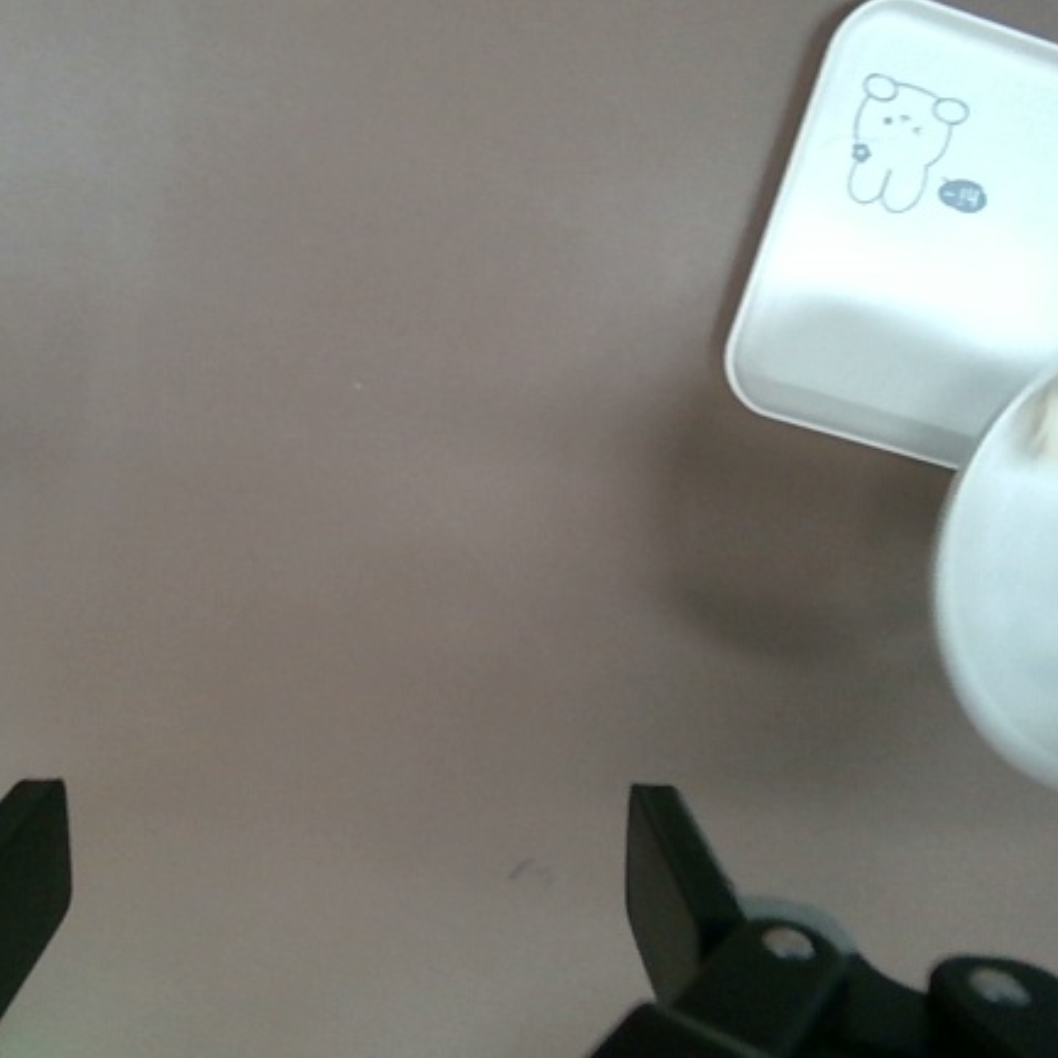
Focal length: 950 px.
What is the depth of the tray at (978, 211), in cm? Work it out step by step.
Actual span ~ 22.1 cm
Edge pixels: (913, 453), (1050, 44)
Span in the image = sqrt((1050 - 913)**2 + (453 - 44)**2) = 431 px
Distance from the camera = focal length * actual span / span in the image = 950 * 22.1 / 431 = 48.7 cm
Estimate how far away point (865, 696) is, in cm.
57.1
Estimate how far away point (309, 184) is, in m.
0.48
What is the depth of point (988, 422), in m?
0.53
